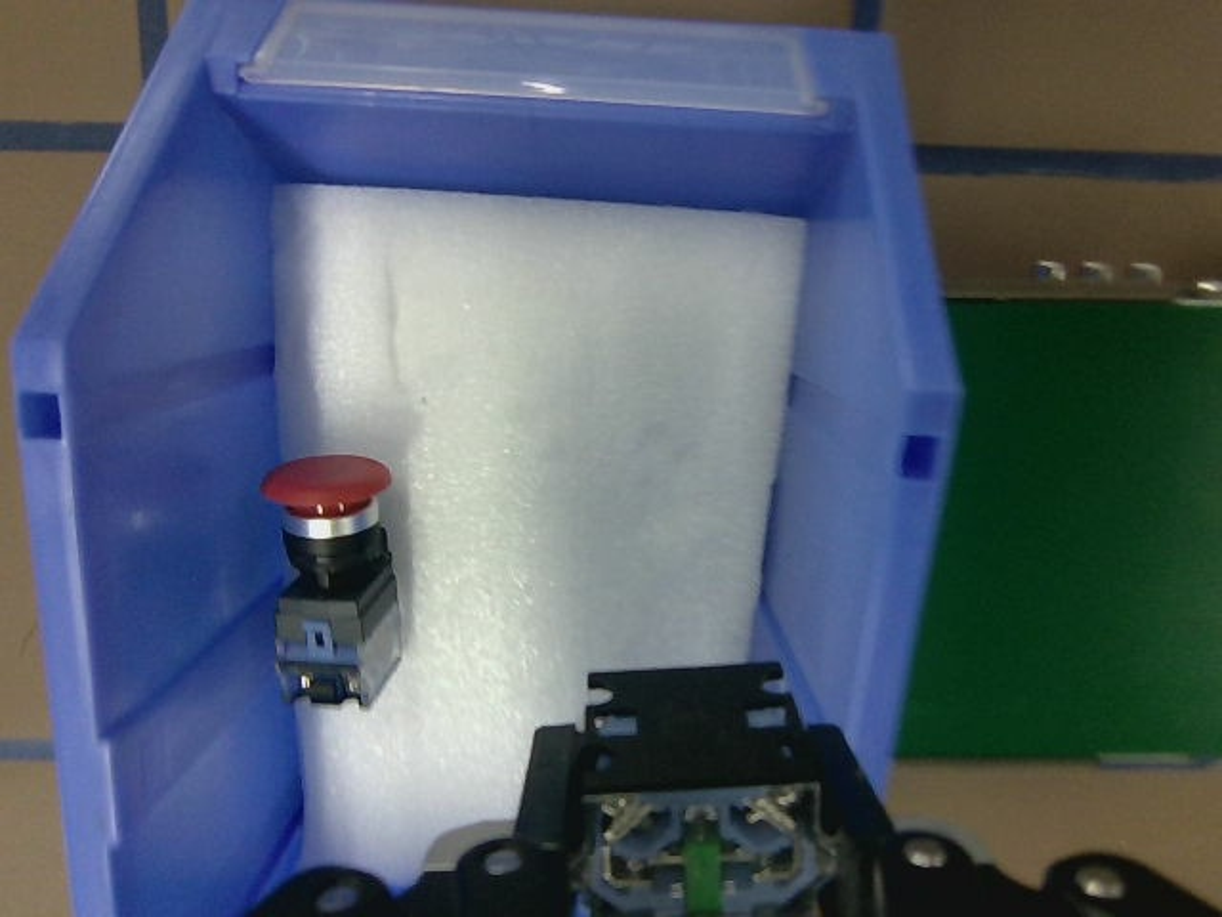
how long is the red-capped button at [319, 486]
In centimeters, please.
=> About 3.6 centimeters.
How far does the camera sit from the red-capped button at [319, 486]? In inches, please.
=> About 10.4 inches.
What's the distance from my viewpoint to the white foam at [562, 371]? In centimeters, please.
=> About 28.3 centimeters.
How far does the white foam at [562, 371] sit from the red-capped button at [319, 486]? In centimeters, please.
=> About 8.2 centimeters.
